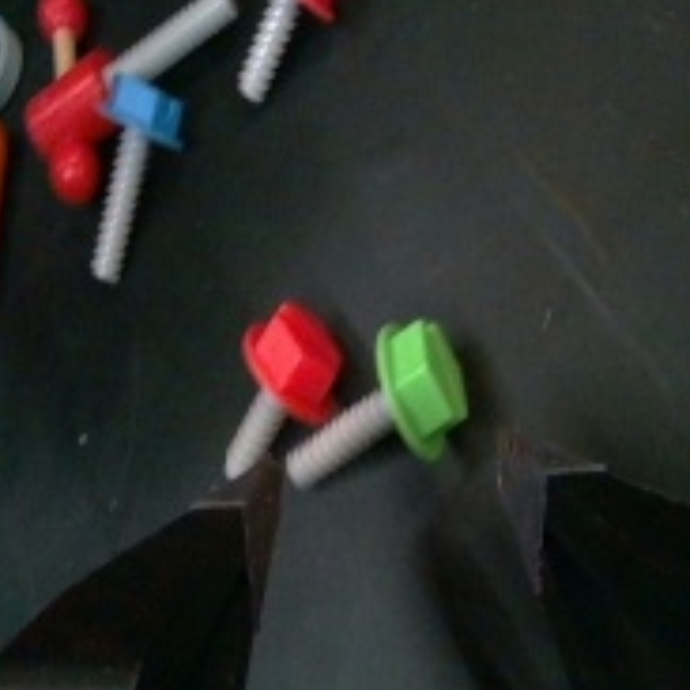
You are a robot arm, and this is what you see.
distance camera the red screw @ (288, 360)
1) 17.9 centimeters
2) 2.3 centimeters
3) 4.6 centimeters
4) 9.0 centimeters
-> 1
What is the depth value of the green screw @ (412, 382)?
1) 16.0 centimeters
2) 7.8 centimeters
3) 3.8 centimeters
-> 1
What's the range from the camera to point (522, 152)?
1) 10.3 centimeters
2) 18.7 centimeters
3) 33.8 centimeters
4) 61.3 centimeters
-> 2
